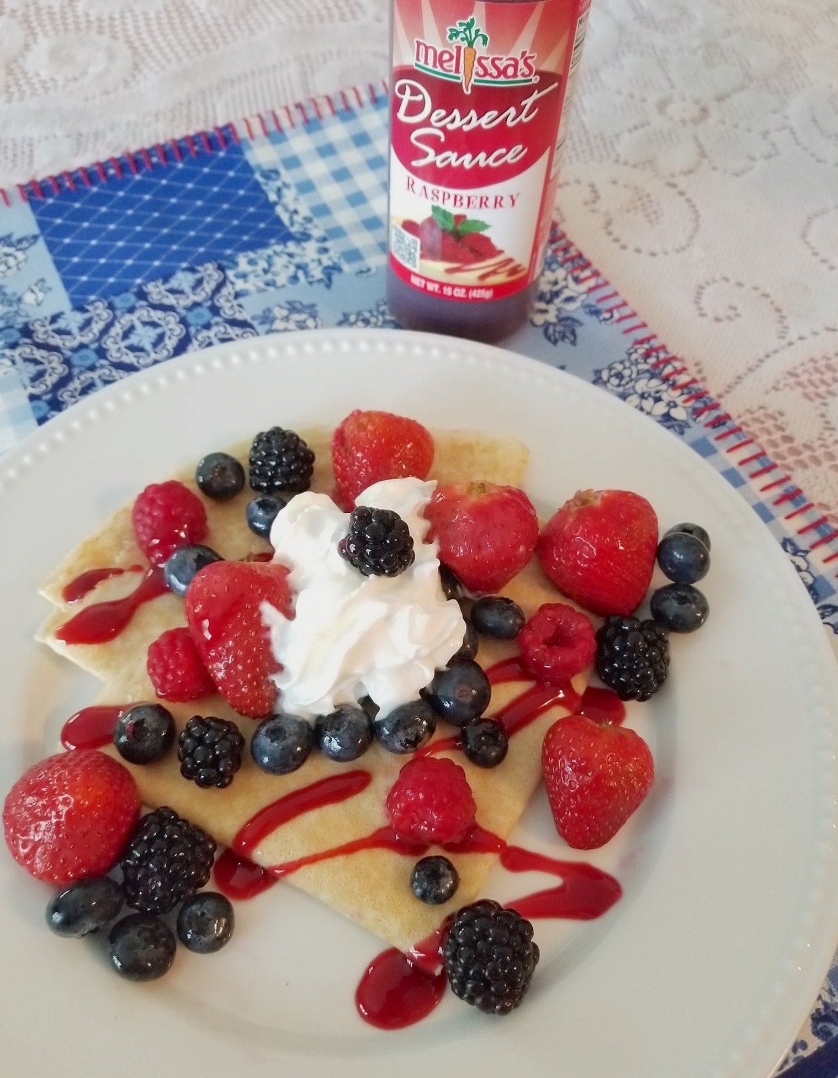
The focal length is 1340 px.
what depth is the crepe at
[A] 7.4 in
[B] 13.0 in
[B]

Tell me the distance from the viewpoint to the blueberry near (x=460, y=692).
[A] 13.1 in
[B] 27.0 in
[C] 115.3 in
[D] 55.8 in
[A]

Judging from the image, how far is the whipped cream dollop near (x=358, y=609) from the crepe near (x=254, y=788)?
[A] 2.0 in
[B] 0.8 in
[C] 1.2 in
[A]

